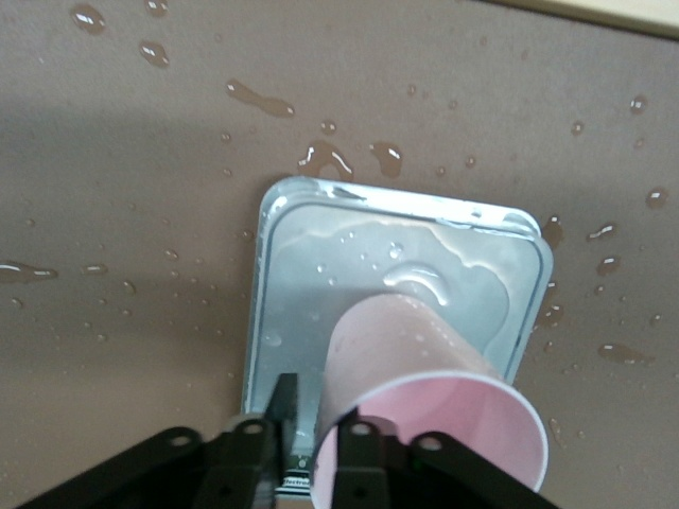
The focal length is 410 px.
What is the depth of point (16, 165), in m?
0.206
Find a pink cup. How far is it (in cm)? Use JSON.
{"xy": [399, 365], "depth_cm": 13.5}
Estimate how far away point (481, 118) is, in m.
0.213
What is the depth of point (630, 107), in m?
0.216
